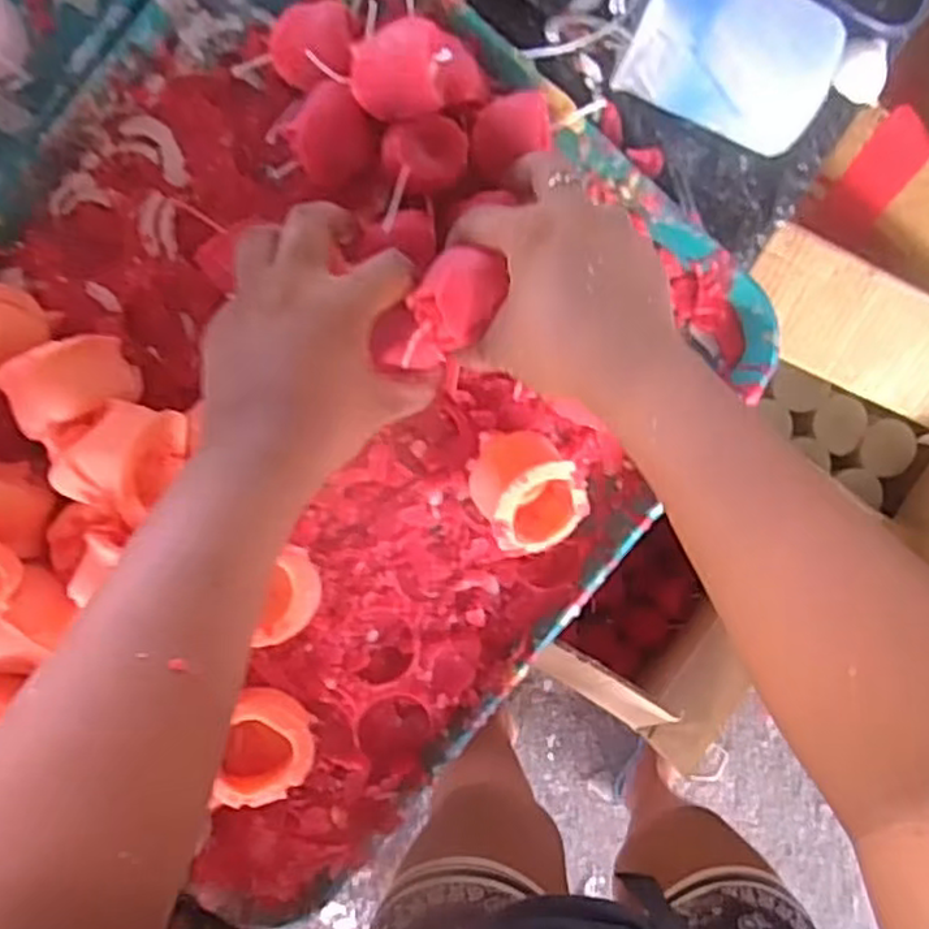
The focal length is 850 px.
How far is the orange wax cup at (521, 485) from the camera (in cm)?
44.3
